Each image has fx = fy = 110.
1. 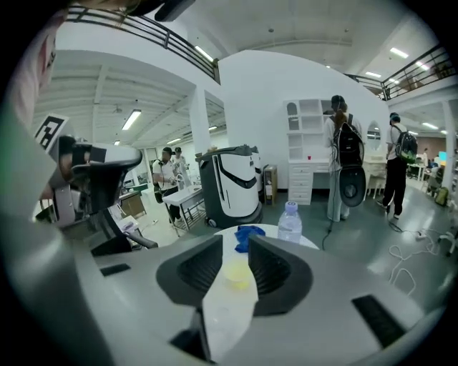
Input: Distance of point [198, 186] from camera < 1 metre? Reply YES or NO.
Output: NO
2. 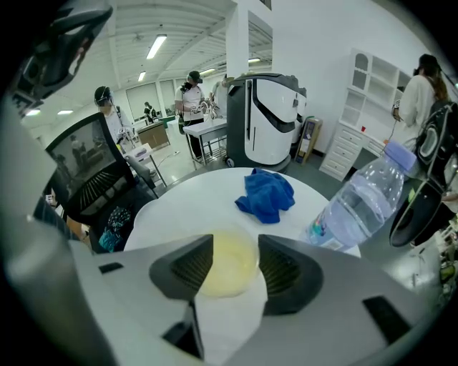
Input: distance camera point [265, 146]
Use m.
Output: approx. 0.95 metres
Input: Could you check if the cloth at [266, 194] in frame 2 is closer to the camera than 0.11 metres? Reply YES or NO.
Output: NO
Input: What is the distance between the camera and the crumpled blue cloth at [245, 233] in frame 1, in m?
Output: approx. 0.39 metres
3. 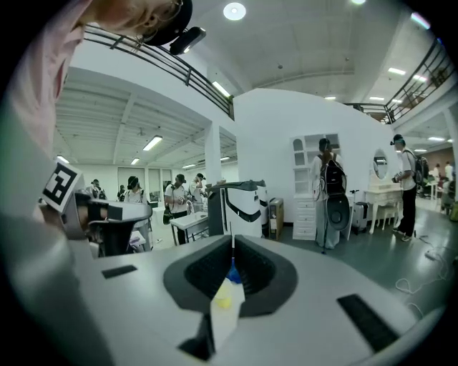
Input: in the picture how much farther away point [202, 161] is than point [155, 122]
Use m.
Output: approx. 3.44 metres
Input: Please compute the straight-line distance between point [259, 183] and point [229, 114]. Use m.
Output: approx. 2.30 metres
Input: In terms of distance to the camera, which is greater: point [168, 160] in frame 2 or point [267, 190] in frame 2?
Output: point [168, 160] in frame 2
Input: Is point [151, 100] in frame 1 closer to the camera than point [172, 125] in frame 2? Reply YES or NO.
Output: YES
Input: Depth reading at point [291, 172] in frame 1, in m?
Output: approx. 1.57 metres
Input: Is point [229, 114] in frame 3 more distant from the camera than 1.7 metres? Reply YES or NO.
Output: YES
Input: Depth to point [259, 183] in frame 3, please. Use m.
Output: approx. 1.93 metres
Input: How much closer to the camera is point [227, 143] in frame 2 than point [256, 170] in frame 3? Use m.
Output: 1.17 metres
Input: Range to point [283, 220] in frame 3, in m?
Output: approx. 2.10 metres
